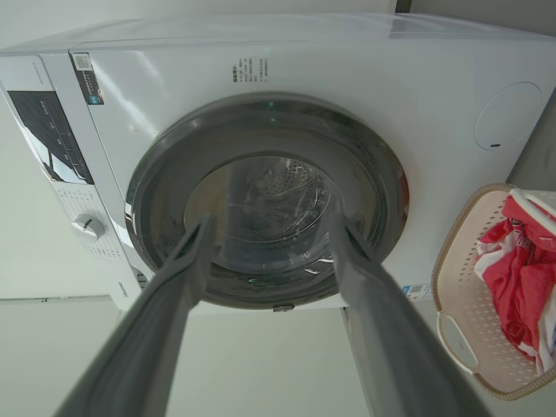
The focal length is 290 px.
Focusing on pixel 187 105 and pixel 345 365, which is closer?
pixel 187 105

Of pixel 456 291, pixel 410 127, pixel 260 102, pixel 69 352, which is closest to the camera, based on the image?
pixel 260 102

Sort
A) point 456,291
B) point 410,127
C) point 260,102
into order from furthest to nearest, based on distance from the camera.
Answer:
1. point 456,291
2. point 410,127
3. point 260,102

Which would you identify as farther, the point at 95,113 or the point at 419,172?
the point at 419,172

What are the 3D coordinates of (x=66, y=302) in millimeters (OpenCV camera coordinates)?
(-1157, 516, 1502)

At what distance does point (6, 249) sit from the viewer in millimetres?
1253

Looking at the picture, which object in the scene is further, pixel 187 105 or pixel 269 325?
pixel 269 325

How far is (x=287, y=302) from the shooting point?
653 millimetres

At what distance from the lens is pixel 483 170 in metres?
0.52

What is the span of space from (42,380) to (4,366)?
0.794 feet

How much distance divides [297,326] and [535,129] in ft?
4.16

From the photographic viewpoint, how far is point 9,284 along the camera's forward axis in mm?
1399

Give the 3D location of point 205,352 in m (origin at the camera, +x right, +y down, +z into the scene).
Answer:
(-0.348, 0.686, 1.349)

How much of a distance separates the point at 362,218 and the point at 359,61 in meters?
0.26

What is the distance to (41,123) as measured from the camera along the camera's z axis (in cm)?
40.1

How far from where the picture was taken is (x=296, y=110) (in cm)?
37.0

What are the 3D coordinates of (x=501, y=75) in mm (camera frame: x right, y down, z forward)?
(327, -194, 414)

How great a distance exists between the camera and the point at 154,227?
485 millimetres

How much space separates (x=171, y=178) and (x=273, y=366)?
1.18 metres

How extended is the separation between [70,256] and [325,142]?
1.43 metres

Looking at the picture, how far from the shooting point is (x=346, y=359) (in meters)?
1.34

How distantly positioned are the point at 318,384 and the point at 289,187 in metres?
1.09

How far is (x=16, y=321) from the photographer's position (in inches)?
55.25
